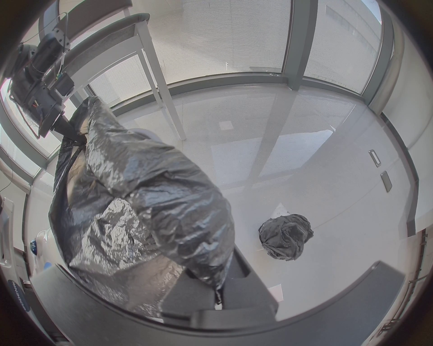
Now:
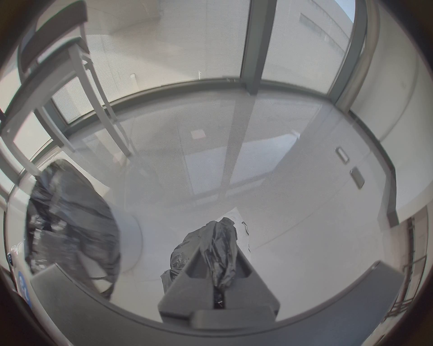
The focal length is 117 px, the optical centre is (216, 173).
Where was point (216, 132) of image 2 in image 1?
[268, 123]
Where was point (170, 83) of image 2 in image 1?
[214, 73]
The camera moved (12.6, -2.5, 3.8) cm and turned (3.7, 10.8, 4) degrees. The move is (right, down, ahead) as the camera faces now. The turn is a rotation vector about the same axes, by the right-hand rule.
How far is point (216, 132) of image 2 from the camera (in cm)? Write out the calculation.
In image 1: (268, 123)
Lens distortion: too large to triangulate
Estimated depth ≈ 48.7 cm
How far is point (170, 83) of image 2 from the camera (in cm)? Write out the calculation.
In image 1: (214, 73)
Lens distortion: too large to triangulate
Estimated depth ≈ 63.8 cm
